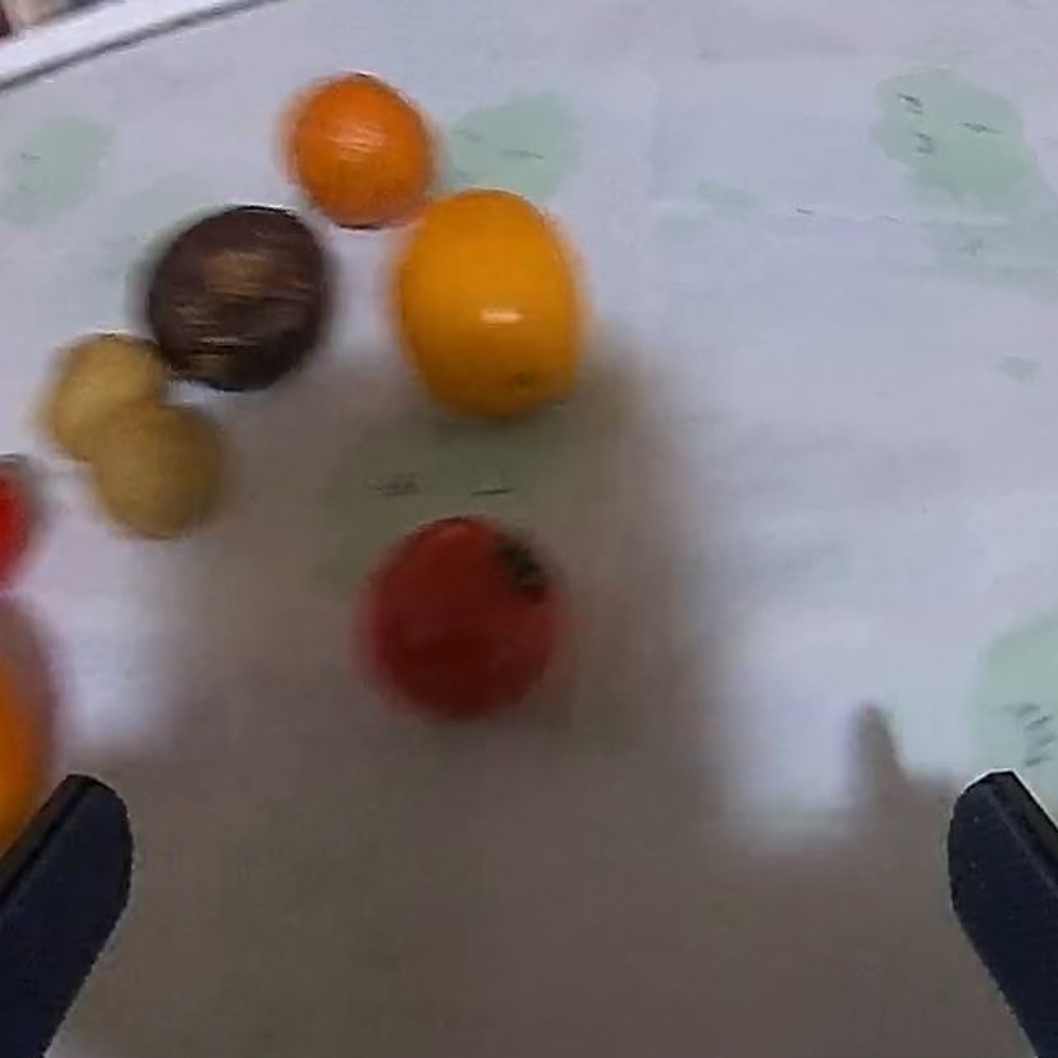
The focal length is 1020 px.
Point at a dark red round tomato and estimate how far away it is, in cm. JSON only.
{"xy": [459, 619], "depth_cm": 13.7}
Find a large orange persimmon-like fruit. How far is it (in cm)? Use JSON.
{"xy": [487, 301], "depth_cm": 17.3}
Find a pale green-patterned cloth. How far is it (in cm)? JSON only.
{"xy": [871, 84], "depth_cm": 26.4}
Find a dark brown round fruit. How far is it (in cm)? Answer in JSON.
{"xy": [232, 298], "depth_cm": 19.7}
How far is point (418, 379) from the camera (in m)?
0.19
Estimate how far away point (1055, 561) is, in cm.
15.3
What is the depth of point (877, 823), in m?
0.13
